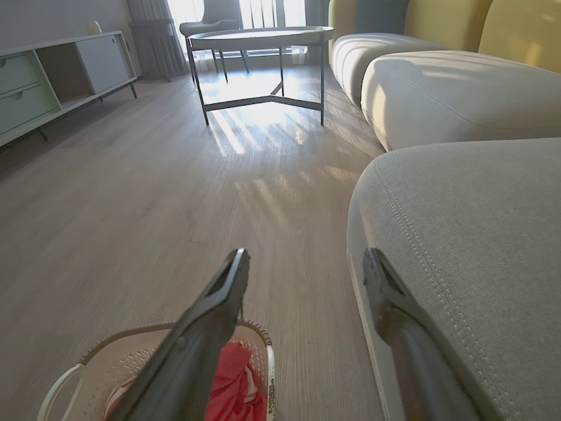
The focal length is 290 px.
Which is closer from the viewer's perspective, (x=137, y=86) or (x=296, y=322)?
(x=296, y=322)

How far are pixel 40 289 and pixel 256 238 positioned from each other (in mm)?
584

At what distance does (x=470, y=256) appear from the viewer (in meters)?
0.267

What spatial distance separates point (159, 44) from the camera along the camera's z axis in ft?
10.071

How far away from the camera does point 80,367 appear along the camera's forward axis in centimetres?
43.8

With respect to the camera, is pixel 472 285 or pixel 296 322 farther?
pixel 296 322

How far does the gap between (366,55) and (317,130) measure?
0.554 m

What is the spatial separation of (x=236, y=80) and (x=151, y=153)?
1.529 m

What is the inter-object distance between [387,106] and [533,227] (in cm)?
93.2

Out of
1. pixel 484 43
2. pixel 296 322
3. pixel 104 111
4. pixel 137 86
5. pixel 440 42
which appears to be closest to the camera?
pixel 296 322

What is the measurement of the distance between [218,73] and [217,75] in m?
0.118

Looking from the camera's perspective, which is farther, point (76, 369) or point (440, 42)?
point (440, 42)

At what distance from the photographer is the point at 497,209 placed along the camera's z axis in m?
0.300

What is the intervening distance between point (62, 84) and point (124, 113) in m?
0.383

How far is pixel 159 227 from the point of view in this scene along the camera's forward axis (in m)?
0.969

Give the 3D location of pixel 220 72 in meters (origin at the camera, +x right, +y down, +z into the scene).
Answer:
(-0.630, -1.462, 3.093)

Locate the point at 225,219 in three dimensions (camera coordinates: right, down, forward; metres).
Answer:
(-0.178, 0.030, 0.968)

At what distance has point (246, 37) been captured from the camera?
1.482 m

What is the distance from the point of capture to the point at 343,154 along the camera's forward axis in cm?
127.1

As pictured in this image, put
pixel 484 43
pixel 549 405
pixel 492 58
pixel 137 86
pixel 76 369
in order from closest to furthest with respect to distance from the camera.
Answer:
pixel 549 405 → pixel 76 369 → pixel 492 58 → pixel 484 43 → pixel 137 86

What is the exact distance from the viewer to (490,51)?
1.294 metres

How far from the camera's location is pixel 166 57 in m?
3.124

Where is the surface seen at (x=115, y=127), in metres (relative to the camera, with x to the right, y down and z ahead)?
(-1.055, -0.535, 1.916)
